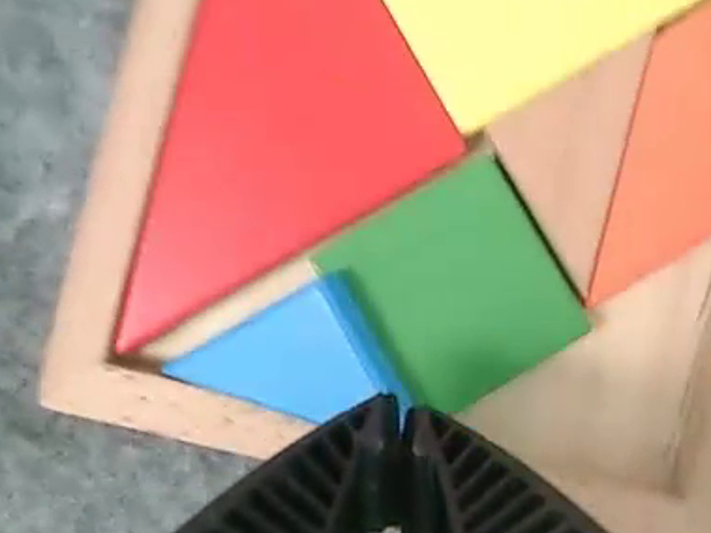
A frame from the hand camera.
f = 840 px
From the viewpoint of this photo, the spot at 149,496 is 156 millimetres away.
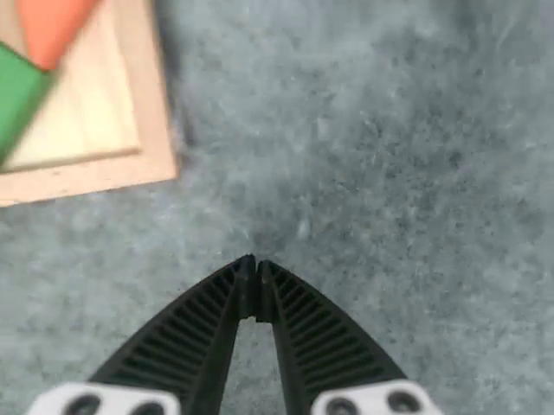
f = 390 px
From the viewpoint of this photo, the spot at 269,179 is 135 millimetres away.
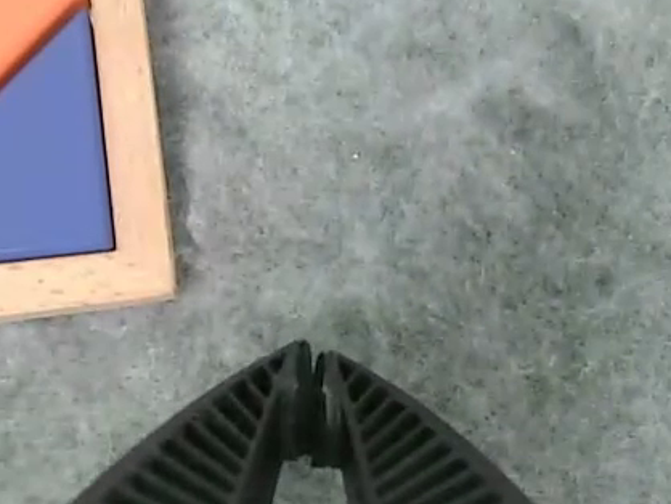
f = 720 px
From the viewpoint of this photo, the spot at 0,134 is 138 millimetres away.
